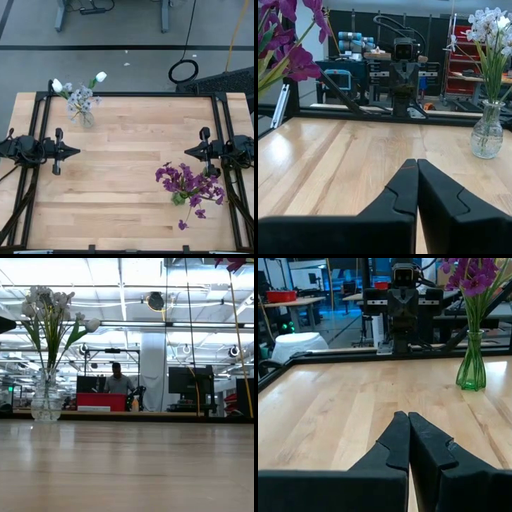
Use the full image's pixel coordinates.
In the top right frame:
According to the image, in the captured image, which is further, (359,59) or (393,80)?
(359,59)

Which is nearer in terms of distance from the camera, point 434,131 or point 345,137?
point 345,137

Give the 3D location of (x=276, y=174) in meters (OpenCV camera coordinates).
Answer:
(-0.207, 0.090, 0.444)

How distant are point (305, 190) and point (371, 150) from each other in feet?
0.65

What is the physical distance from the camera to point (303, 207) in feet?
1.17

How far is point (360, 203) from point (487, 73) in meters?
0.37

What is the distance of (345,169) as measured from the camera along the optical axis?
47.0 cm

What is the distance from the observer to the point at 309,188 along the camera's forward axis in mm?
401

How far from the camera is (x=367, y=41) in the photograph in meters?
3.14

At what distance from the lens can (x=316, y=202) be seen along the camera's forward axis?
0.37 meters

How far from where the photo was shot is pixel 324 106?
87.2cm

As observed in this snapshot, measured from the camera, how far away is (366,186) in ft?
1.35

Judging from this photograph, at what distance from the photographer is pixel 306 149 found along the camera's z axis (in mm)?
548

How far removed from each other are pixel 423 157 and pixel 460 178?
0.353 ft

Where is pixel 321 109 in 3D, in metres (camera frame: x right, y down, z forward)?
(-0.222, -0.061, 0.814)

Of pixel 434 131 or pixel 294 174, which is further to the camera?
pixel 434 131

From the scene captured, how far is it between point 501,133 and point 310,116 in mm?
587
